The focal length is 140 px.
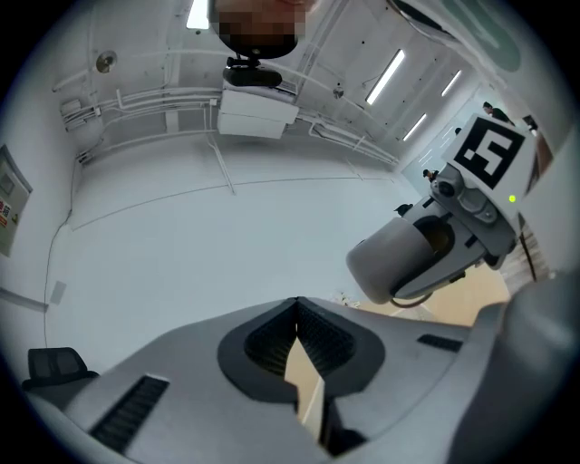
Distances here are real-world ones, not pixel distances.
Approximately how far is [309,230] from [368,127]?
3911 millimetres

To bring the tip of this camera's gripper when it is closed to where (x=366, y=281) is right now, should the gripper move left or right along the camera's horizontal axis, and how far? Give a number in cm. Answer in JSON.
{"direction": "right", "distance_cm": 7.8}

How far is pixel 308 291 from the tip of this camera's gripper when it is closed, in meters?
0.878

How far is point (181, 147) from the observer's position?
3.566ft

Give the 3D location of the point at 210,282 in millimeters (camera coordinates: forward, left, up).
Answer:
(705, 469, -293)

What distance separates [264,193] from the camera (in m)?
1.193

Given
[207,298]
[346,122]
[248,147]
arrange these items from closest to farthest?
[207,298], [248,147], [346,122]

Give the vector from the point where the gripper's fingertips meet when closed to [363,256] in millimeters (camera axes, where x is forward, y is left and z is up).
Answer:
(40, -78, 25)

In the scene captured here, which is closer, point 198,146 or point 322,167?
point 198,146

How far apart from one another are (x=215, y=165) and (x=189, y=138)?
637mm

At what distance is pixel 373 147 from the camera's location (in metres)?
2.480

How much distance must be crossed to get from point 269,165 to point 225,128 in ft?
2.046

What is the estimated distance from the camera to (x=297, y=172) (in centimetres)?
156.4

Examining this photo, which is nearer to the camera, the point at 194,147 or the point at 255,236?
the point at 255,236

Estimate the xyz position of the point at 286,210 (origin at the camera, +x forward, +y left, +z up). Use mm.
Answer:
(1194, 39, 189)

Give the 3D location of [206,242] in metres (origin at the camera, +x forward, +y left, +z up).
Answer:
(0.803, 0.551, -0.067)

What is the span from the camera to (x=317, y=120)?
1.555 meters

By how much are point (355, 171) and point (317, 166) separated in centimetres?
101.2

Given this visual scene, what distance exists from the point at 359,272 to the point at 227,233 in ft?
2.978

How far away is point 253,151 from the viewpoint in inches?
57.76

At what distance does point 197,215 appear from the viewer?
85.8 centimetres

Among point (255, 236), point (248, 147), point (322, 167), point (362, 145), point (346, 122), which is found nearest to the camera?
point (255, 236)

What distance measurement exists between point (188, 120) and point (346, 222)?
2.274 meters

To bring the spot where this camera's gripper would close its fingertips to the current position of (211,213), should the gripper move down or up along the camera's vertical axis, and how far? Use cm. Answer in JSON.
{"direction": "up", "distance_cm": 19.0}

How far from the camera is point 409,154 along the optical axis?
3.553 metres

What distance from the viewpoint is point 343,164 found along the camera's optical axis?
2.288 meters
